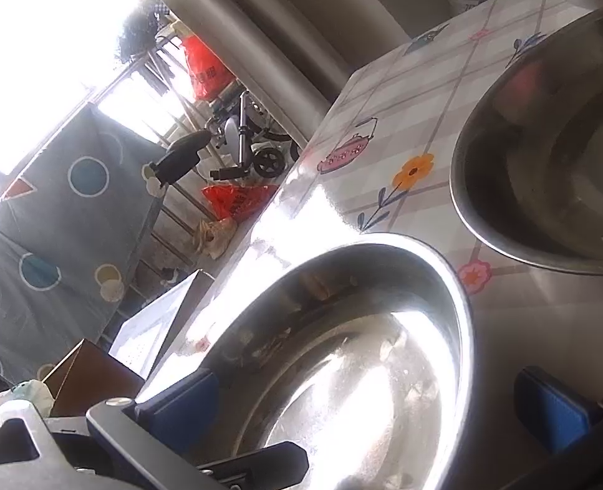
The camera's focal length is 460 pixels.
Q1. Could you estimate how far the surface at (171,225) is from the camera (m)? A rough figure will do. Return JSON.
A1. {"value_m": 2.6}

Q2. The surface at (171,225) from the surface at (53,191), distance (m)? A rough figure will do. Return JSON.
A2. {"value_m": 0.7}

Q3. Depth reading at the surface at (53,191) (m)? A rough figure will do. Return JSON.
A3. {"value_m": 2.2}

Q4. Of the surface at (77,244) and the surface at (404,487), which one is farther from the camera? Return JSON.
A4. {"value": "surface at (77,244)"}

Q5. What distance separates the surface at (161,19) from the camera (m)? A rough figure will do. Return JSON.
A5. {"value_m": 2.5}

Q6. For the log: distance between the surface at (234,468) and the surface at (161,19) (m)? A rough figure will do. Return JSON.
A6. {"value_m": 2.8}

